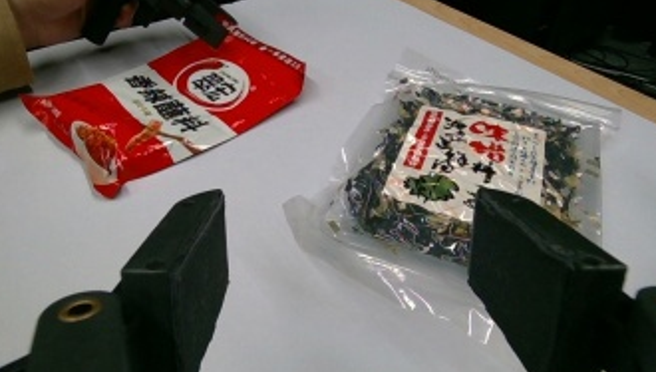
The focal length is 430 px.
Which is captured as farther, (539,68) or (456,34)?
(456,34)

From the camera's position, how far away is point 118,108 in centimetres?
35.9

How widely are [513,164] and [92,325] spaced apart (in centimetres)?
30.8

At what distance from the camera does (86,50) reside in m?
0.46

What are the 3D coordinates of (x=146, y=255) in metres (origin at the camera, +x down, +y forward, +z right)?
(0.011, 0.070, -0.030)

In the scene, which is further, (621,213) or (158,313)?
(621,213)

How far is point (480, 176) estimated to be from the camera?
1.001ft

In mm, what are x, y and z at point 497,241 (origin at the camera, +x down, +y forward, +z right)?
(11, 88, 34)

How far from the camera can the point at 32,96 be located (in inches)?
14.32

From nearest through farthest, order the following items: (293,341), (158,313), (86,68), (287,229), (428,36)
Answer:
(158,313), (293,341), (287,229), (86,68), (428,36)

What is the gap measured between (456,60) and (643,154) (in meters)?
0.19

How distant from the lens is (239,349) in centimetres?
23.1

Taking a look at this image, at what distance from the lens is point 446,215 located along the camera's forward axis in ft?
0.92

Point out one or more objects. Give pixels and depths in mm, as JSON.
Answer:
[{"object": "red packet", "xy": [169, 100], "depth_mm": 387}]

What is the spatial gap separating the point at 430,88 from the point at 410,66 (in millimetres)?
40

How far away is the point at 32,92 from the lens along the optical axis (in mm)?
404

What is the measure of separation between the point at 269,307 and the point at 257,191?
0.10m

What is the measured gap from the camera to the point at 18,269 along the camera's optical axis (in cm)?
26.4
